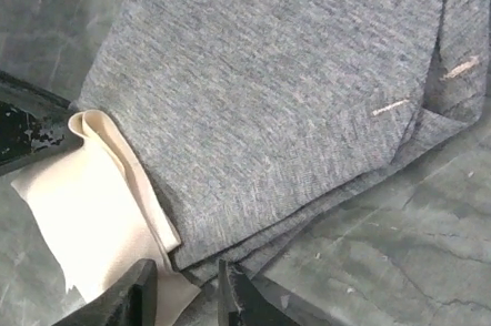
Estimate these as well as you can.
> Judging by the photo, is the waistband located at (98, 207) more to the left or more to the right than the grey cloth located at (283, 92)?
left
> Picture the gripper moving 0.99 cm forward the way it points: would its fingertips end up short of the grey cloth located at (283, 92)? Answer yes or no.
yes
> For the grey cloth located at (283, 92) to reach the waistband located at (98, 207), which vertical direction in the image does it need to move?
down
